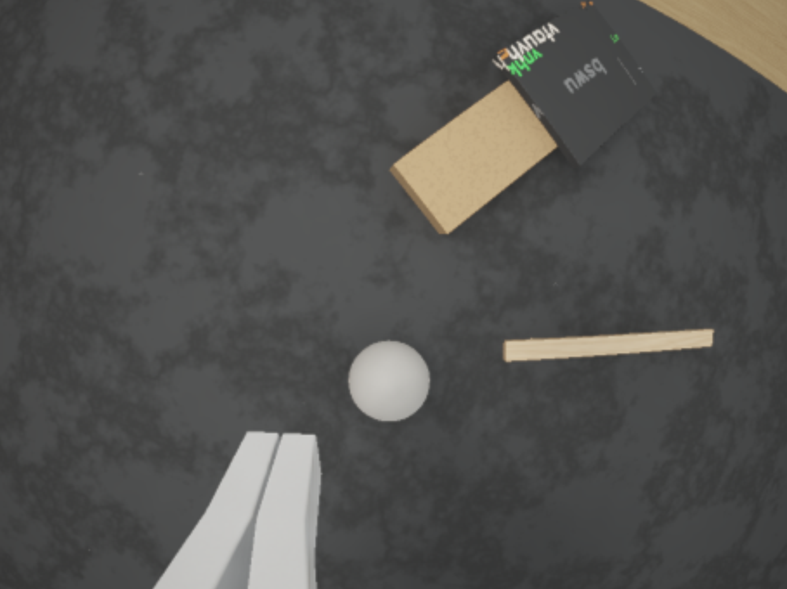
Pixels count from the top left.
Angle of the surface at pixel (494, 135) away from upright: 90°
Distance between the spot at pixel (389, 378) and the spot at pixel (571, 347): 0.113 m
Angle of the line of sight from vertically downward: 9°
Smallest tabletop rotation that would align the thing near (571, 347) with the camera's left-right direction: 0°
